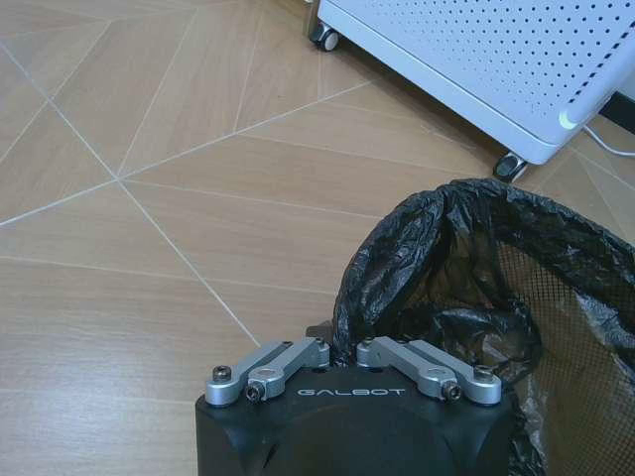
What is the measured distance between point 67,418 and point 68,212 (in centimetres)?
24.8

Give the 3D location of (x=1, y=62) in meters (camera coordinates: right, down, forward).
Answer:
(-0.509, -0.288, 0.619)

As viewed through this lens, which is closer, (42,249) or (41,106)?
(42,249)

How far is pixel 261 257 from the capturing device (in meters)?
0.492

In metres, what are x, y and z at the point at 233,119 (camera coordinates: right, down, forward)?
(-0.144, -0.206, 0.651)

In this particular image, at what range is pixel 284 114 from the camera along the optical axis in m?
0.691

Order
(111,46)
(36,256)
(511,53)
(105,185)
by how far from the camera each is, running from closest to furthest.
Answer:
(36,256), (105,185), (511,53), (111,46)

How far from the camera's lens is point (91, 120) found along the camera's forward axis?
0.580m

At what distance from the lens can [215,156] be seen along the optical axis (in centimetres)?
58.8

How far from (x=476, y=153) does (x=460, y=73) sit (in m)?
0.152

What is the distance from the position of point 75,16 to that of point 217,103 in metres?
0.363

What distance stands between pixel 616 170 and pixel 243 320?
832 millimetres

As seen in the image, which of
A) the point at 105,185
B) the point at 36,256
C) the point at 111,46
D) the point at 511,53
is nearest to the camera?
the point at 36,256

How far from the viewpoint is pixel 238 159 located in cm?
59.5

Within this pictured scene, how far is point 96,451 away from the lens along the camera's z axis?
33.3 cm

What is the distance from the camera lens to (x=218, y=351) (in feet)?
1.336

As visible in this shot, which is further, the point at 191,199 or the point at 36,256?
the point at 191,199

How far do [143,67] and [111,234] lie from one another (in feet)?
1.250

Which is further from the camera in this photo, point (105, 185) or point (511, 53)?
point (511, 53)

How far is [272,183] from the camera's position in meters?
0.577

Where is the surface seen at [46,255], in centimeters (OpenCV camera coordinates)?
(-30.7, 1.4, 43.3)

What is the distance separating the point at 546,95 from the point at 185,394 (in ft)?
2.100

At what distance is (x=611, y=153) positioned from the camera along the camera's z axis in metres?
0.842
